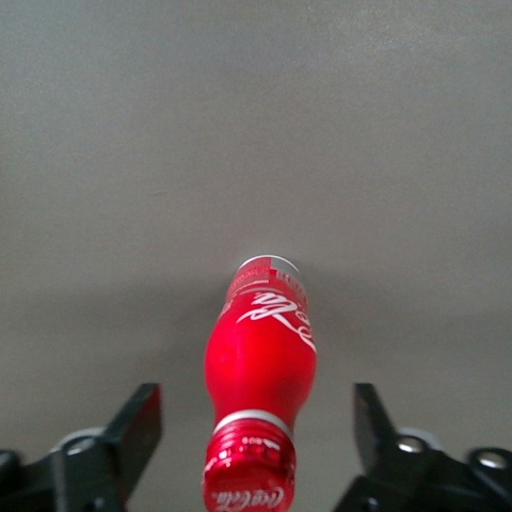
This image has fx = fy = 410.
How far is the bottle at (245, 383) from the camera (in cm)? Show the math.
Actual span ≈ 3.9 cm
Edges: (205, 383), (311, 385)
Span in the image = √((311 - 205)² + (385 - 383)²) = 106 px
Distance from the camera = focal length · actual span / span in the image = 410 · 3.9 / 106 = 15.1 cm
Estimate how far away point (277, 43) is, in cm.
25.4
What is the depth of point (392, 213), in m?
0.279
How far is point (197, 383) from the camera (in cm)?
30.5
